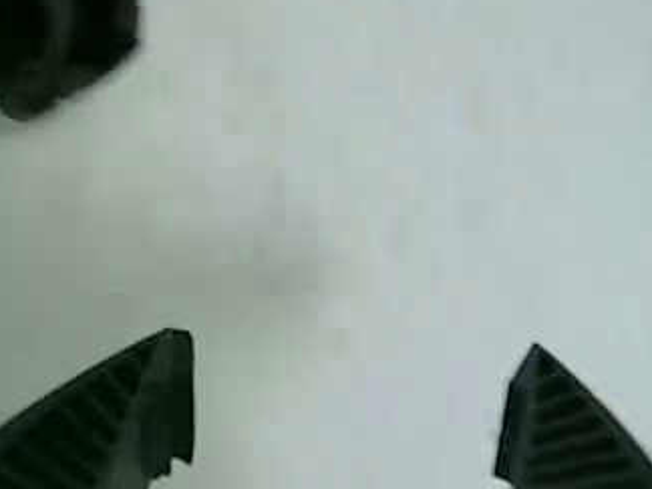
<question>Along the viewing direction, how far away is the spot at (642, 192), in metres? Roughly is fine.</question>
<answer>About 0.19 m.</answer>
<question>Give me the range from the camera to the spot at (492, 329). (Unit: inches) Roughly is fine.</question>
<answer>About 7 in.</answer>
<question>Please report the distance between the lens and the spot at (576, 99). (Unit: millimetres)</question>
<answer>About 192 mm.</answer>
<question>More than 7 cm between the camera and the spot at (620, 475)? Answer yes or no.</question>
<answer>Yes.</answer>
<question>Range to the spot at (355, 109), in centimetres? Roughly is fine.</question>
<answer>About 18 cm.</answer>
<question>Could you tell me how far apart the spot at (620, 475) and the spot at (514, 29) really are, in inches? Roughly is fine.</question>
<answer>About 5 in.</answer>
